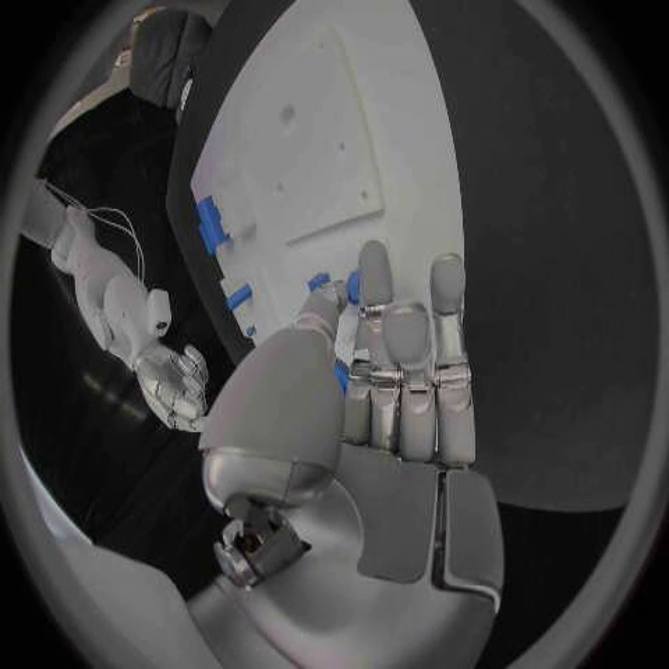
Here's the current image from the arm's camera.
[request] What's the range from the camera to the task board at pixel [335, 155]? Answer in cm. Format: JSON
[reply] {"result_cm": 10.7}
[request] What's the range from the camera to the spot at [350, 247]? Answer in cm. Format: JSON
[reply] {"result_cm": 14.3}
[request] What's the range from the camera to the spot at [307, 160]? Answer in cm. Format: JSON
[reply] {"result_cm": 11.9}
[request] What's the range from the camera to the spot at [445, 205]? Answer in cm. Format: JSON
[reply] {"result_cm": 9.1}
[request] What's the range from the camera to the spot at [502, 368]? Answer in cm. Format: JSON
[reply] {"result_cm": 11.9}
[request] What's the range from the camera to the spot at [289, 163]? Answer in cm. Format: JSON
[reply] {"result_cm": 12.9}
